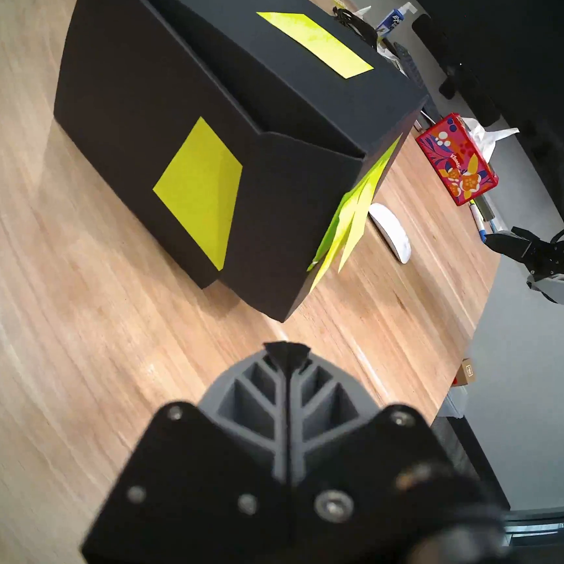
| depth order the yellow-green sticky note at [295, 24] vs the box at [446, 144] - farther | box |
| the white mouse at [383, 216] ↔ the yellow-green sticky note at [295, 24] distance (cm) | 35.9 |
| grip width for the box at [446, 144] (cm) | 11.8 |
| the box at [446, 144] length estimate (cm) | 22.2 |
